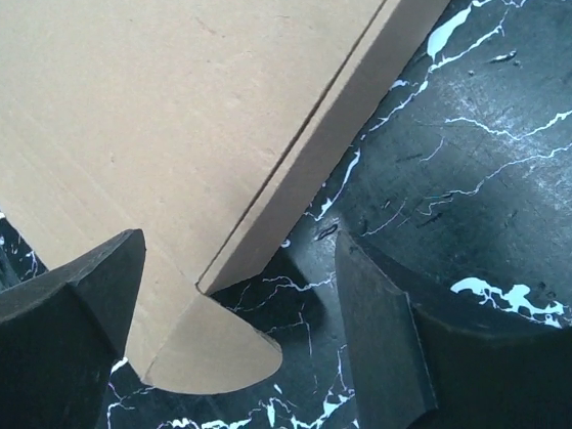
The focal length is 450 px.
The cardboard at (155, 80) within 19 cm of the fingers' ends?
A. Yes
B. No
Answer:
A.
